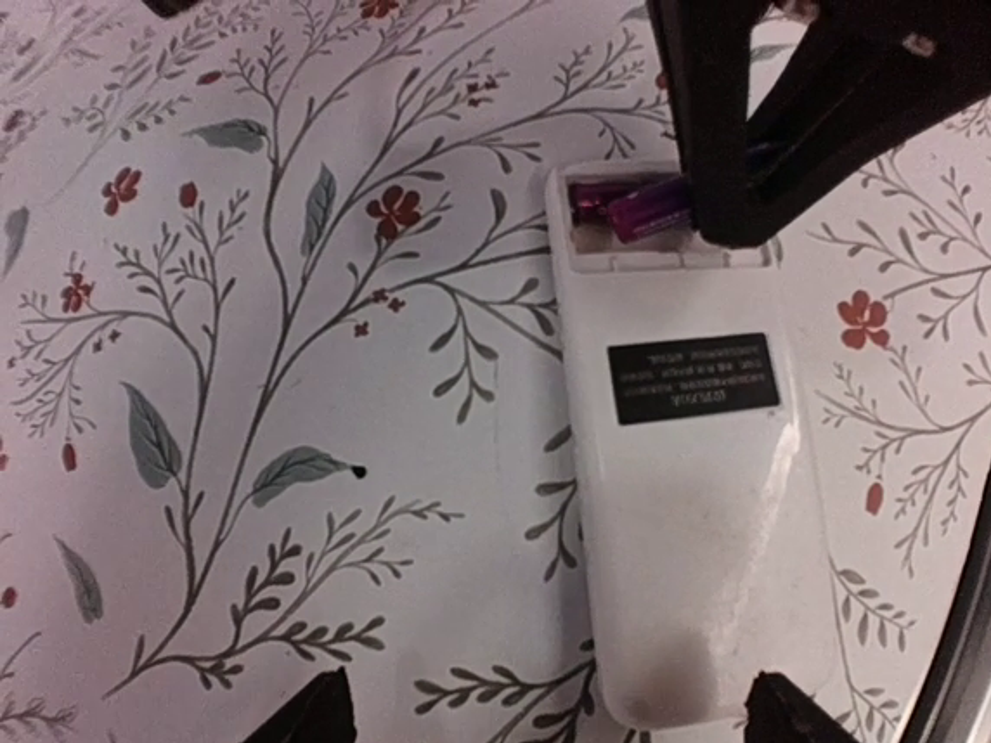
Input: Estimate how far the dark label sits to the left or right of the gripper tips. [centimeters]
Output: 2.5 cm right
Input: How far away along the pointing direction is the dark label from the gripper fingertips in centimeters?
Output: 5.0 cm
